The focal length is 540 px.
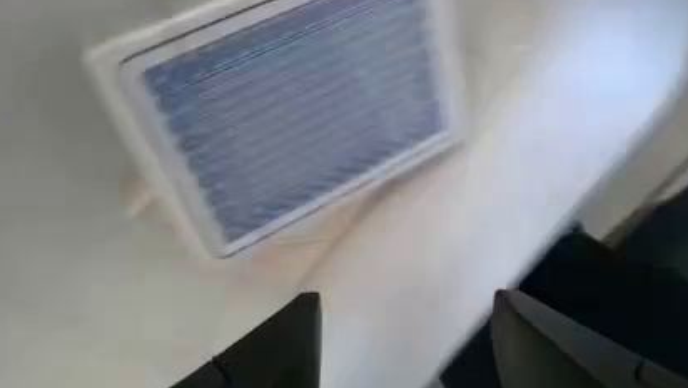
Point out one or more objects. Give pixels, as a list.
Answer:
- flat card [293,102]

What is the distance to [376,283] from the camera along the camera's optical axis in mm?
172

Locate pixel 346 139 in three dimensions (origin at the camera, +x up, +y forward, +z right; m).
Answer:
(0.016, 0.162, 0.001)

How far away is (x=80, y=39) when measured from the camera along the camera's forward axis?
0.471ft

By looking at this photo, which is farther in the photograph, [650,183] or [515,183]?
[650,183]

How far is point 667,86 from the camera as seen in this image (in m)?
0.14

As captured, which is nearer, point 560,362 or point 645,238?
point 560,362

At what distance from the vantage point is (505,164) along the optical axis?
0.530 ft

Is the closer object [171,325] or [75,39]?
[75,39]

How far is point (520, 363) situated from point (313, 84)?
9.3 cm

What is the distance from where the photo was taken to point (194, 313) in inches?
7.25

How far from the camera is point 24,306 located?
0.536ft

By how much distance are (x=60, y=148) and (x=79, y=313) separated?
0.176 ft

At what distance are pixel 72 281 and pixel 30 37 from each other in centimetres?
7.0

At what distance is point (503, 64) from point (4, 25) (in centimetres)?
14.0

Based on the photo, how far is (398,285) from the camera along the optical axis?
167 millimetres

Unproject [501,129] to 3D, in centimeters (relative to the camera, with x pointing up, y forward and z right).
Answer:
(2.0, 16.7, 4.9)

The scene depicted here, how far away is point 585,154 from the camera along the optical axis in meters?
0.15
